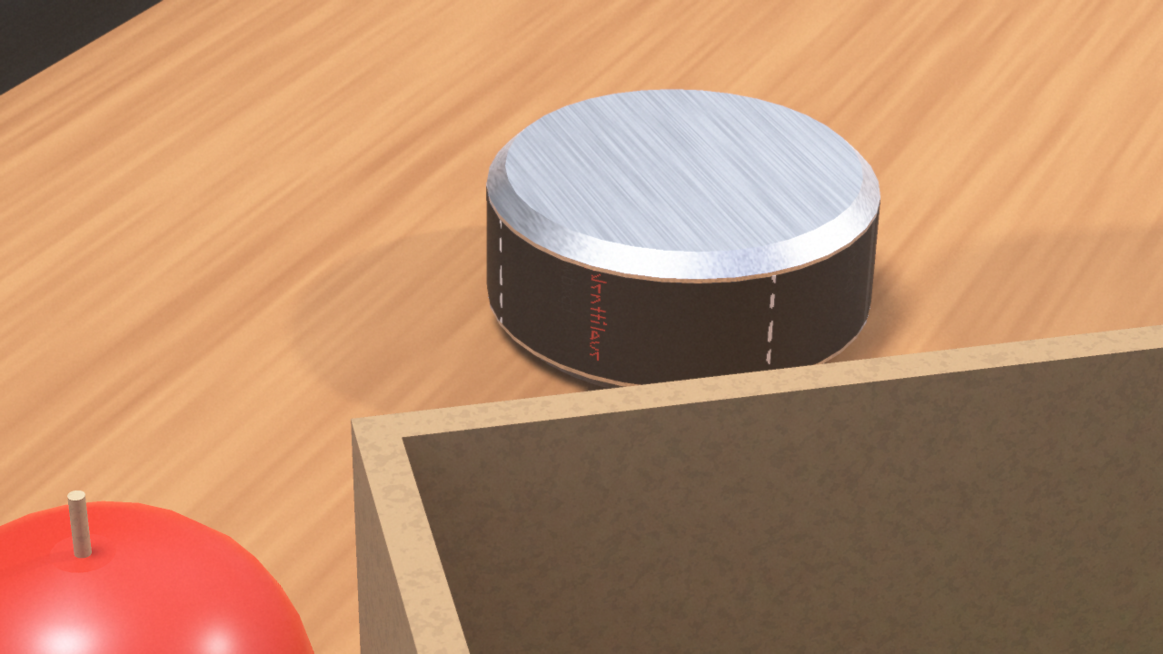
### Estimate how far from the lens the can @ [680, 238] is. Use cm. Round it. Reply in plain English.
Approximately 48 centimetres.

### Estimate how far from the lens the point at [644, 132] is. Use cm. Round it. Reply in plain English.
Approximately 52 centimetres.

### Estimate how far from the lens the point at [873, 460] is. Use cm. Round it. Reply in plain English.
Approximately 28 centimetres.

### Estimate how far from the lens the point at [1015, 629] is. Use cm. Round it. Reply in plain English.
Approximately 30 centimetres.

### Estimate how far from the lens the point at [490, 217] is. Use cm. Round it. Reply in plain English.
Approximately 50 centimetres.

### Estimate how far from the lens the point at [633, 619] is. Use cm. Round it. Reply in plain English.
Approximately 28 centimetres.

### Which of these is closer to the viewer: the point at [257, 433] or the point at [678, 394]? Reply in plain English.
The point at [678, 394] is closer to the camera.

